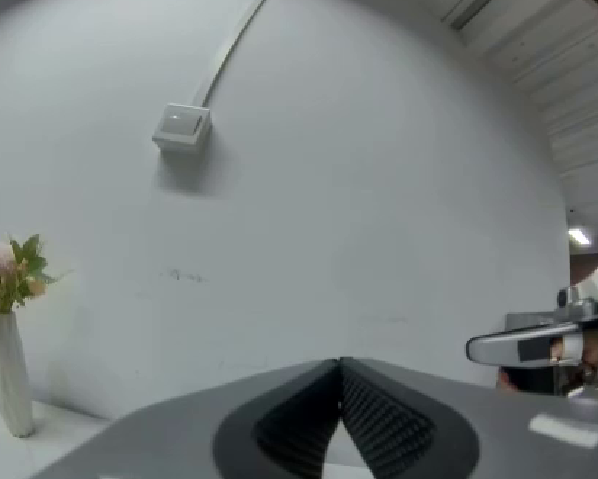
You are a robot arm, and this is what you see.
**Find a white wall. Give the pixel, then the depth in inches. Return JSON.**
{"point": [341, 161], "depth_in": 18}

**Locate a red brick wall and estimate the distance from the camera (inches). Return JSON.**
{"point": null, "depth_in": null}

